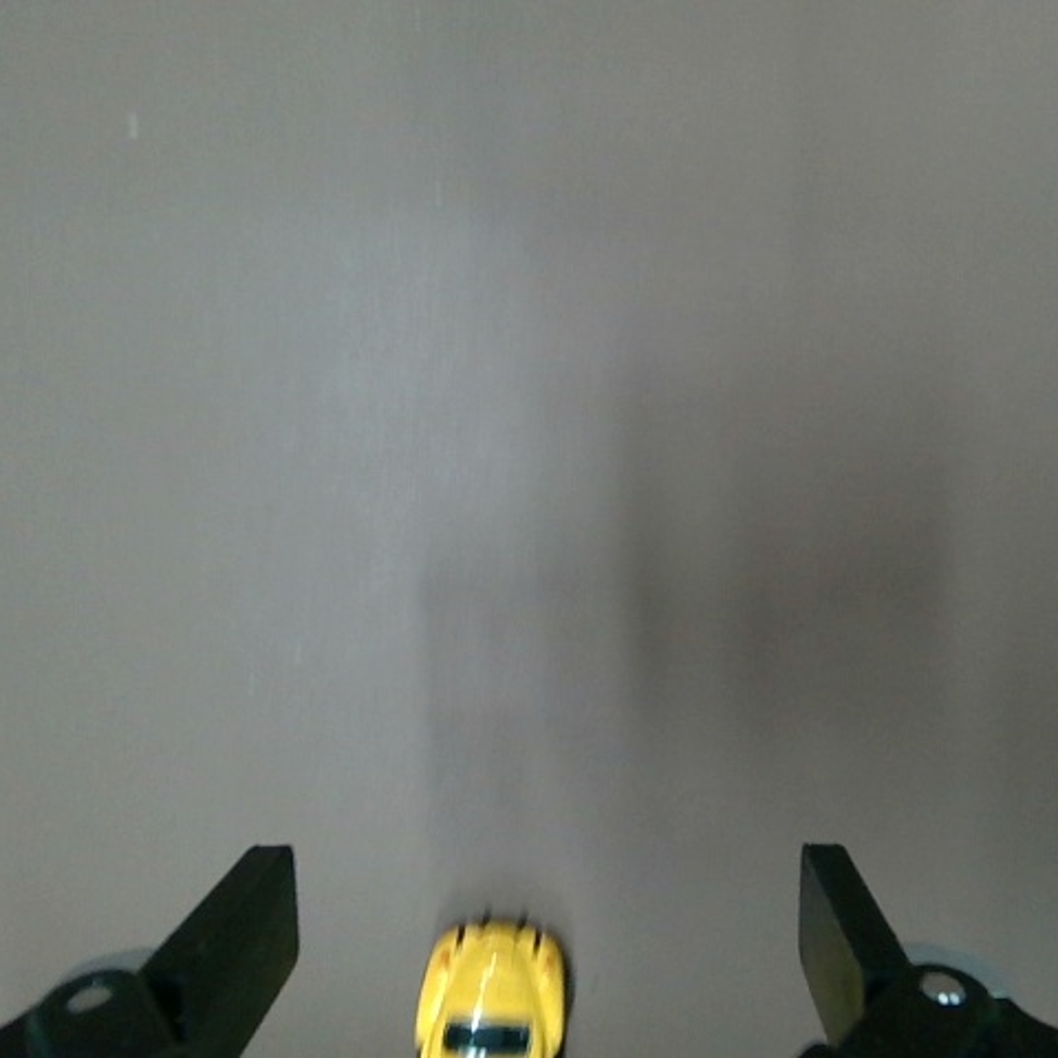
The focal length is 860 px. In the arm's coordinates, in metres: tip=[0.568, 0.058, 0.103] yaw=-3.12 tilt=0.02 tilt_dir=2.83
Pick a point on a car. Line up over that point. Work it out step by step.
Car: pixel (490, 999)
Where the gripper would land: (564, 709)
Gap right in the image ≈ -0.023 m
Gap up in the image ≈ -0.079 m
Image right, in the arm's axes = (cos(yaw), sin(yaw)) = (cos(-3.12), sin(-3.12)) = (-1.000, -0.022)
Image up, in the arm's axes = (-sin(yaw), cos(yaw)) = (0.022, -1.000)
Move = gap right * image right + gap up * image up = -0.023 * (-1.000, -0.022) + (-0.079) * (0.022, -1.000) = (0.021, 0.080) m
Target = tip + move = (0.568, 0.058) + (0.021, 0.080) = (0.589, 0.138) m
Length of the move = sqrt(0.021^2 + 0.080^2) = 0.083 m
Lined up to begin with (within 0.02 m)? 0.083 >= 0.02, so no
